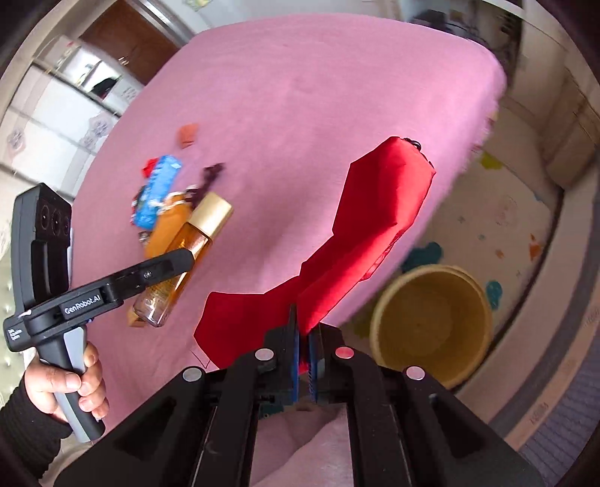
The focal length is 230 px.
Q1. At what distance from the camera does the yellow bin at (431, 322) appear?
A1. 610 millimetres

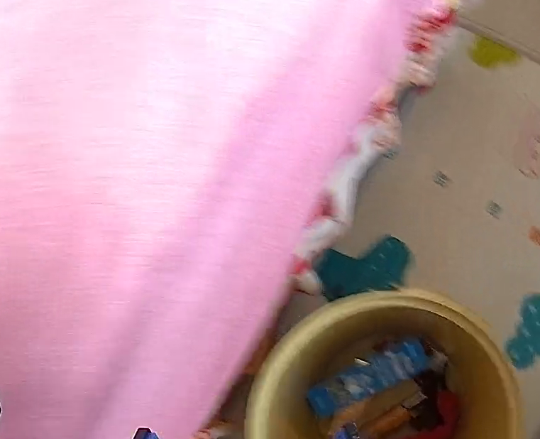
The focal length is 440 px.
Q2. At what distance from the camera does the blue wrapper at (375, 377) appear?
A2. 549 millimetres

